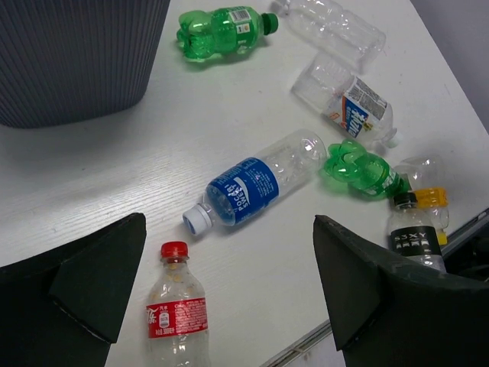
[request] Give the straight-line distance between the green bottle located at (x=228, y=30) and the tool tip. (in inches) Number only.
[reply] 13.8
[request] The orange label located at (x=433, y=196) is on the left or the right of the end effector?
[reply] right
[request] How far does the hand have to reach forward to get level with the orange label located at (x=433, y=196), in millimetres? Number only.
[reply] 203
